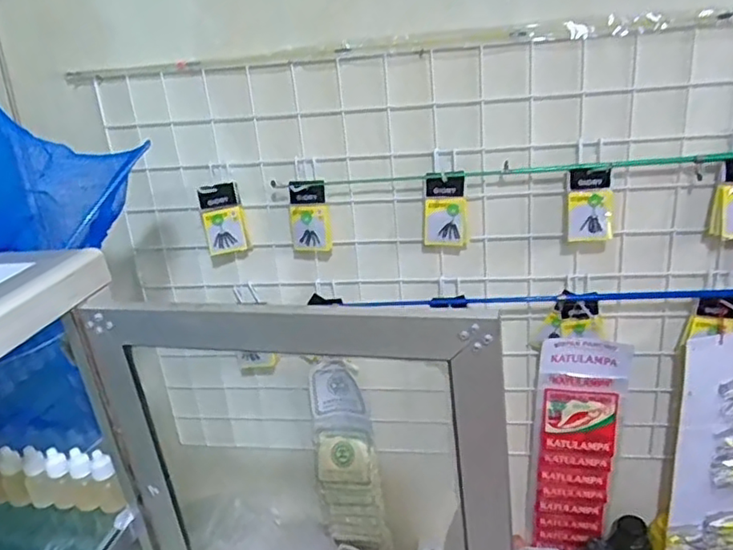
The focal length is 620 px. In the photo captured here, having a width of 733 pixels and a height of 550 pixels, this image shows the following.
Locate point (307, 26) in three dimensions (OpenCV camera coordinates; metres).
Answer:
(-0.073, -0.307, 0.768)

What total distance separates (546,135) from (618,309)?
9.67 inches

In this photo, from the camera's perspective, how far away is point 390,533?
98.4 cm

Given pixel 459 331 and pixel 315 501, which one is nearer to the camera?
pixel 459 331

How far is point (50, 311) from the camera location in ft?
1.355

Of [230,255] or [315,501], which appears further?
[315,501]

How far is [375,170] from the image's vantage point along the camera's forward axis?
79.9cm

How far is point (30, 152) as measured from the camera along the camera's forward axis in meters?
0.576

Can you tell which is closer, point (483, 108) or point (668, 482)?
point (483, 108)

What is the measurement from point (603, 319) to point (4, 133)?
719 mm

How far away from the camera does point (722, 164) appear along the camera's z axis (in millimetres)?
685

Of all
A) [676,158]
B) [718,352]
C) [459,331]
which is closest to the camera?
[459,331]

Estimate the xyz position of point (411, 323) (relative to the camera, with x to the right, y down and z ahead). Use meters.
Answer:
(0.027, 0.028, 0.364)

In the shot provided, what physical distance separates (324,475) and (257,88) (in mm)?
576

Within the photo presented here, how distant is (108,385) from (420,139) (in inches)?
19.04

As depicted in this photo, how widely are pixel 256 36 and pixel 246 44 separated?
0.64 inches

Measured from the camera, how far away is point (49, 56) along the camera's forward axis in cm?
81.0

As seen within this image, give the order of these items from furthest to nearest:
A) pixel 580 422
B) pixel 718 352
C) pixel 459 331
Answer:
1. pixel 580 422
2. pixel 718 352
3. pixel 459 331

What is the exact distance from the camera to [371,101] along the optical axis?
0.769 meters

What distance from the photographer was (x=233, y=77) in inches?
30.50

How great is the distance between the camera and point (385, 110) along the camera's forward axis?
77.2 centimetres

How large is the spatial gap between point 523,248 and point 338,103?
0.302 meters

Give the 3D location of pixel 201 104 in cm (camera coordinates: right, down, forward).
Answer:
(-21.0, -21.7, 79.2)
